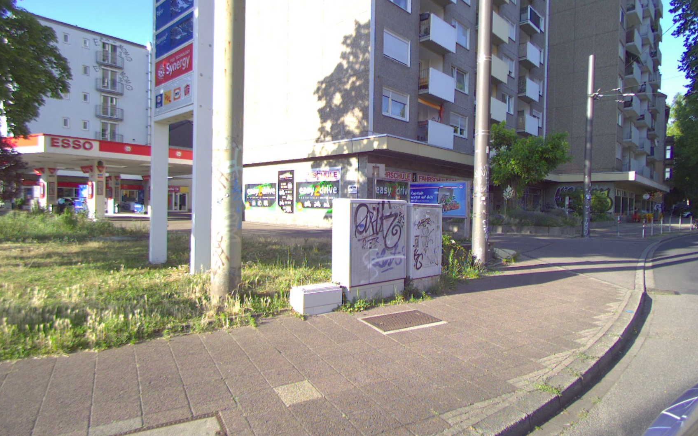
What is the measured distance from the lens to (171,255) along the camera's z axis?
8193 millimetres

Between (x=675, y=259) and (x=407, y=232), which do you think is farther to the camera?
(x=675, y=259)

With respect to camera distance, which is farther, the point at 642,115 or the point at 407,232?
the point at 642,115

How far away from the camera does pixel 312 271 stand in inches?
265

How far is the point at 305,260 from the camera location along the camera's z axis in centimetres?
777

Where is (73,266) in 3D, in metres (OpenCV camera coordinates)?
(-4.57, 0.78, 6.79)

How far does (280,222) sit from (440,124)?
10503 millimetres

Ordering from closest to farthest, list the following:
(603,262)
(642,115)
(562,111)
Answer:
(603,262) < (562,111) < (642,115)

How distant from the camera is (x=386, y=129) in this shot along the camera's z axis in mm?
20106

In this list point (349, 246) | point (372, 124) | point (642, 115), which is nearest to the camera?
point (349, 246)

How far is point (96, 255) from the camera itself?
8235 mm

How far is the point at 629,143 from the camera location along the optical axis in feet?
125

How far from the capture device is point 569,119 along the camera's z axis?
118 ft

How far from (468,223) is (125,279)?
25.9 feet

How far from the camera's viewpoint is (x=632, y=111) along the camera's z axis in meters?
37.7

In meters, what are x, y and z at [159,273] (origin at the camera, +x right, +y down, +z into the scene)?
(-3.03, 0.86, 6.52)

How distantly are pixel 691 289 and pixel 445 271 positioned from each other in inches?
197

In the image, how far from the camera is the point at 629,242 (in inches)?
672

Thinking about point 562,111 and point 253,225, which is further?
point 562,111

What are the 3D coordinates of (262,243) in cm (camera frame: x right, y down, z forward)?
(-222, 63, 1054)

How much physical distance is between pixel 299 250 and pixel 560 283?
16.9ft

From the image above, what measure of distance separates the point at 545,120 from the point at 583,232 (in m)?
19.6

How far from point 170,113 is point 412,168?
15.9 metres
